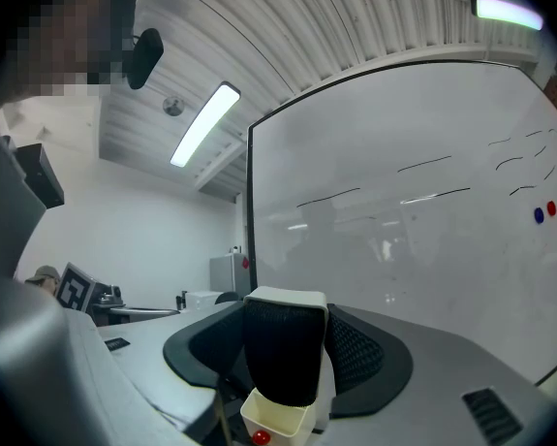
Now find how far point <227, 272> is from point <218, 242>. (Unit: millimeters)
roughly 784 millimeters
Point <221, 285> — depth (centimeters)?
roughly 216.4 centimeters
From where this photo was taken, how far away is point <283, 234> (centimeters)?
roughly 31.1 centimeters
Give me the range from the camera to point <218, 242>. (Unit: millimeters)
roughly 2713 millimeters
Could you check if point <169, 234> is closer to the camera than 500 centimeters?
yes
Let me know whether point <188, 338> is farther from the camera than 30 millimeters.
yes
